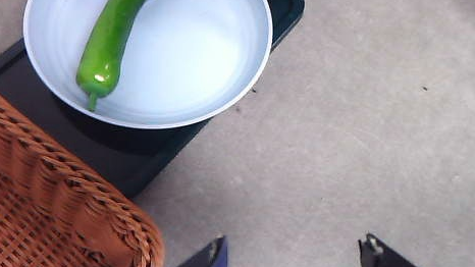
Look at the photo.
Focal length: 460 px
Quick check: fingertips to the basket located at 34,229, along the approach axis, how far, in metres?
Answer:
The basket located at 34,229 is 0.183 meters ahead.
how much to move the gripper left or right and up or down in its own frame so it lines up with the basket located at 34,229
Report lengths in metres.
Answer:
It's 0.190 meters to the left and 0.095 meters down.
